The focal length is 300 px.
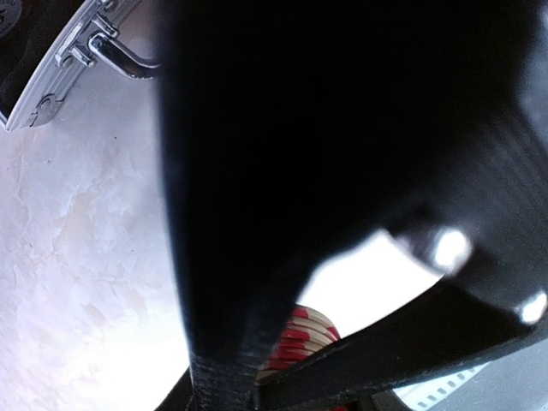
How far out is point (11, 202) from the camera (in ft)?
0.443

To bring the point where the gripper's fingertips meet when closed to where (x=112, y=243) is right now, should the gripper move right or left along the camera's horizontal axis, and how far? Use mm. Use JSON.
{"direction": "left", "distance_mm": 89}

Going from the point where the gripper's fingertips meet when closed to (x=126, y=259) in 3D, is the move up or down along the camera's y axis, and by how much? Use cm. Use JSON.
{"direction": "up", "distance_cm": 2.1}

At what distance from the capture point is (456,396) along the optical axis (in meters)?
0.218

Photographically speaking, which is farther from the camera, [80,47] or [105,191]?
[105,191]

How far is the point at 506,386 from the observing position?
0.768ft

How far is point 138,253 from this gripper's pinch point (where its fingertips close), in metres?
0.096

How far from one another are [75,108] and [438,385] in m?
0.326

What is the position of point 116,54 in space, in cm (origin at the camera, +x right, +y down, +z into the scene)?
(-6.2, -5.9, 9.6)

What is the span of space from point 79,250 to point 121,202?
45mm

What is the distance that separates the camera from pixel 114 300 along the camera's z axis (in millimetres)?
160

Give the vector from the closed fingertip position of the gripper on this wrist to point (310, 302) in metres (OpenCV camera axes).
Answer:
(0.019, 0.004, 0.071)

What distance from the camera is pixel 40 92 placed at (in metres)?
0.095

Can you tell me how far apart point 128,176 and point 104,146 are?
2.0 centimetres

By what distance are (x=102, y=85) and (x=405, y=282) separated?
19.5cm

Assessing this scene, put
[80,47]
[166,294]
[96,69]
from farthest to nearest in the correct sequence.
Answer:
1. [166,294]
2. [96,69]
3. [80,47]

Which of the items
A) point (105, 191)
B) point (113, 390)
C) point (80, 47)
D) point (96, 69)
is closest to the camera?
point (80, 47)

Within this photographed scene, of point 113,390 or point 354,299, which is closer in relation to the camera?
point 354,299

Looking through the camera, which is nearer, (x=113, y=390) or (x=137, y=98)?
(x=137, y=98)

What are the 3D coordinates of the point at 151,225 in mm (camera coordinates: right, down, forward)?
(-63, 10, 145)

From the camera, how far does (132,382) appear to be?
18.7 cm

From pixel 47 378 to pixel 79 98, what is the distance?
25.1 centimetres

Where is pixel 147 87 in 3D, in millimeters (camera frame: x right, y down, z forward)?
(-58, -54, 122)

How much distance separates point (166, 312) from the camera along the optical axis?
164 millimetres

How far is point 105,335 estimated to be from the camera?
0.557 ft

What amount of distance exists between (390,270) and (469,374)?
16.9 cm

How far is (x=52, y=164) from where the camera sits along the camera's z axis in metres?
0.130
